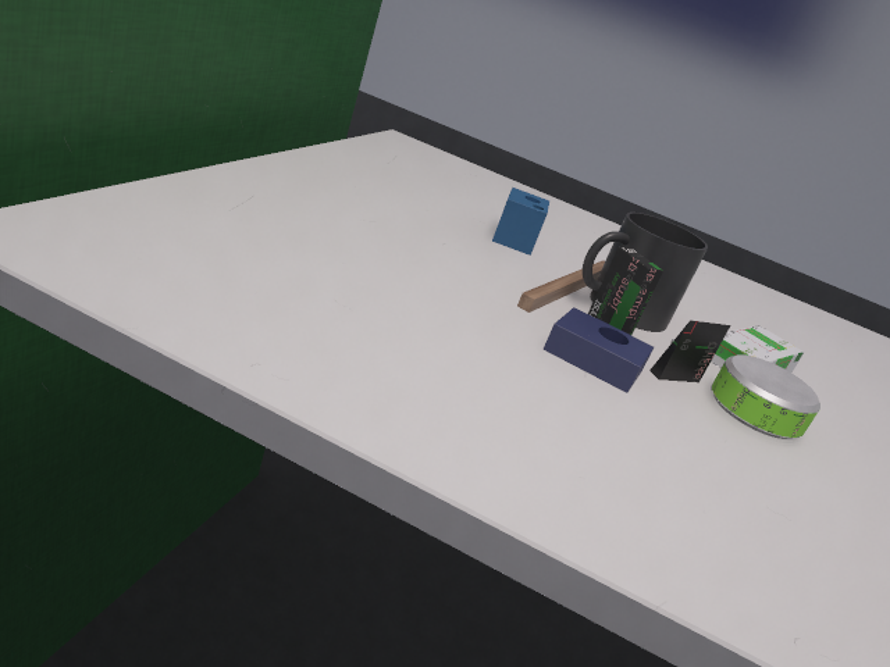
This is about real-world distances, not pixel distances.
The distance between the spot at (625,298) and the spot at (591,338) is 7 cm.
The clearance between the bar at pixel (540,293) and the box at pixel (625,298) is 4 cm.
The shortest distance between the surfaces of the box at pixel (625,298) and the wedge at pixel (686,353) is 3 cm.
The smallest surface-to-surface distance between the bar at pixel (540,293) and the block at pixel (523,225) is 6 cm.
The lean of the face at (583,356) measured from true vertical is 0 deg.
